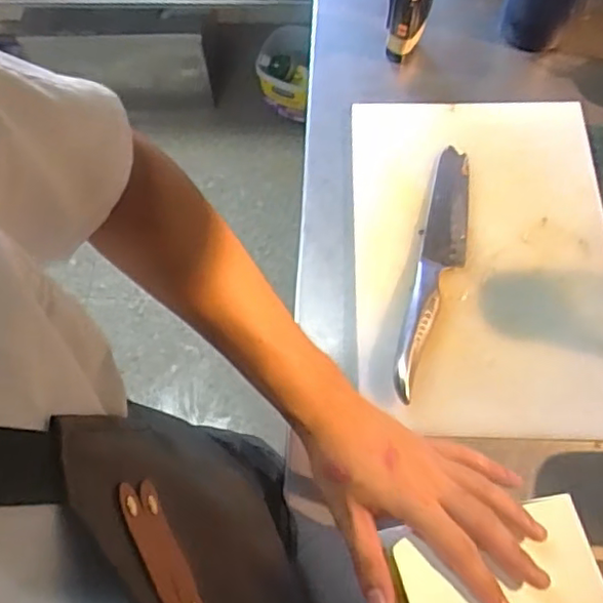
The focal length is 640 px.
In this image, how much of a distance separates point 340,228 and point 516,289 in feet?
0.633

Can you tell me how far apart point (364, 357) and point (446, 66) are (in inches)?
15.47

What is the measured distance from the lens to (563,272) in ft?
2.171

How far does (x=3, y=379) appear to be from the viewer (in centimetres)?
21.3

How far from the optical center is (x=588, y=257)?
66.6 centimetres

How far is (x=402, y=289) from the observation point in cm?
64.7

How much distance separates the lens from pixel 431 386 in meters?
0.608

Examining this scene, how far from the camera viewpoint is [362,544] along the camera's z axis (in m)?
0.428

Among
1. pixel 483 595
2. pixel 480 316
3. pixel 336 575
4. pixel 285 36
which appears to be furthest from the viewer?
pixel 285 36

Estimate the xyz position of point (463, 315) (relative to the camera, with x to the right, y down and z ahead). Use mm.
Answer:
(160, 13, 641)

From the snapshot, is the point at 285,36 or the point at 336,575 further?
the point at 285,36

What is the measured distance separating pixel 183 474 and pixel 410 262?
0.381 metres

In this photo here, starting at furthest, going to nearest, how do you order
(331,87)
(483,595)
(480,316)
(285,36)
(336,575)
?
(285,36) → (331,87) → (480,316) → (336,575) → (483,595)

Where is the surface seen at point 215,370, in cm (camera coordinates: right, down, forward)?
(-21.3, 17.1, 158.0)

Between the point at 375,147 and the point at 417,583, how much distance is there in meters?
0.457

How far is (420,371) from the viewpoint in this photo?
0.611 m

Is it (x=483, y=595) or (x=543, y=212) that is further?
(x=543, y=212)

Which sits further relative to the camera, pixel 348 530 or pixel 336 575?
pixel 336 575

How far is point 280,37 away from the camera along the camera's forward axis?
5.994 feet

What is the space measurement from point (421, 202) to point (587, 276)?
181 millimetres

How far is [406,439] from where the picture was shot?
45.7 cm

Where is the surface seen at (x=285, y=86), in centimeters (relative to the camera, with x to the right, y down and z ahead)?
(-4.5, -60.5, 177.1)

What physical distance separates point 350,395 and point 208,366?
1.159 m
